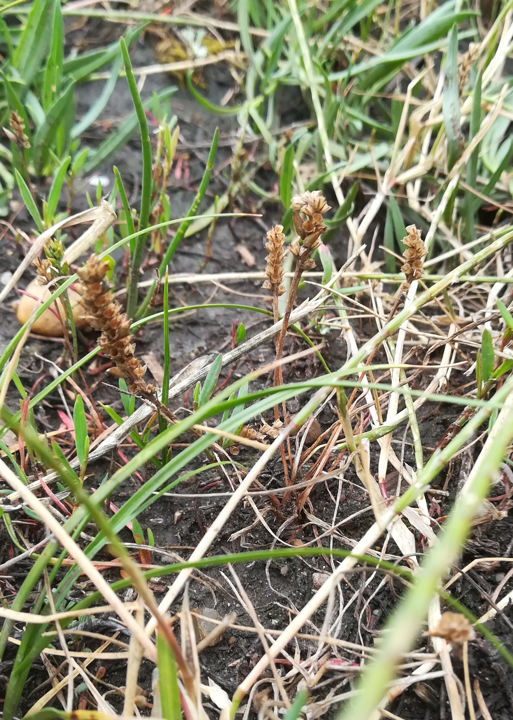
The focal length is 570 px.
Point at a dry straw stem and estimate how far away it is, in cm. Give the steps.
Location: (403, 330)
Endpoints: (380, 484), (457, 175)
Span in pixels = sqrt((457 - 380)^2 + (484 - 175)^2) = 318 px
True span: about 6.1 cm
Depth = focal length * true span / span in pixels = 570 * 6.1 / 318 = 10.9 cm
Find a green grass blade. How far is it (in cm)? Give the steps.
Location: (146, 186)
Endpoints: (122, 37), (135, 314)
Span in pixels = sqrt((135 - 122)^2 + (314 - 37)^2) = 277 px
True span: about 5.5 cm
Depth = focal length * true span / span in pixels = 570 * 5.5 / 277 = 11.3 cm
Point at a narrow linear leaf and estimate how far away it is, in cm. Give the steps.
Location: (452, 102)
Endpoints: (450, 168), (454, 23)
Span in pixels = sqrt((454 - 450)^2 + (168 - 23)^2) = 145 px
True span: about 3.5 cm
Depth = focal length * true span / span in pixels = 570 * 3.5 / 145 = 13.8 cm
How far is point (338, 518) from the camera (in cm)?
9.9
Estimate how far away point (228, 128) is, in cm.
18.4
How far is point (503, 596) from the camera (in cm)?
8.8
